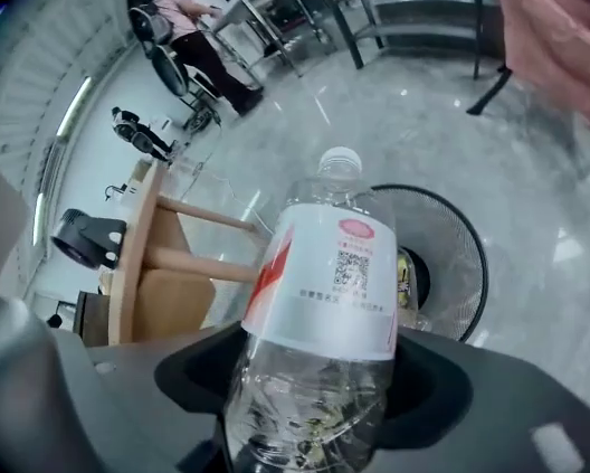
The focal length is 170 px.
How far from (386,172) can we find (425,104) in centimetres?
37.7

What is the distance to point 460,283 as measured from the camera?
0.283 m

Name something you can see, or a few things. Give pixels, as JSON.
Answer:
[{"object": "clear plastic bottle", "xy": [326, 298]}]

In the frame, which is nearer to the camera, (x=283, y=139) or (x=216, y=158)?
(x=283, y=139)

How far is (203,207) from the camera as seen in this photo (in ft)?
3.698

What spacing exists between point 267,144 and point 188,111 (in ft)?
15.621

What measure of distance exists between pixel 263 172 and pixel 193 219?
0.703 m

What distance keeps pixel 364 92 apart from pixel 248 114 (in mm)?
1050

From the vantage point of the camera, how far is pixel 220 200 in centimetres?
100.9

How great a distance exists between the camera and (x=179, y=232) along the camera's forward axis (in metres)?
0.370

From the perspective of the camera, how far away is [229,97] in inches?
46.20

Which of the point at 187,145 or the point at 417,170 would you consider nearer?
the point at 417,170

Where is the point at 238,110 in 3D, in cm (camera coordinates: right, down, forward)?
(-51.7, -112.0, 128.3)

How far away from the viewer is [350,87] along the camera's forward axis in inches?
27.72

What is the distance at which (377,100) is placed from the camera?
58.2 cm

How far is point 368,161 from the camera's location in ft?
1.724

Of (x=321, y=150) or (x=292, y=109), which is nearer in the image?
(x=321, y=150)

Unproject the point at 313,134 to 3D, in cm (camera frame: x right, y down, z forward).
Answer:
(8.0, -48.0, 72.7)
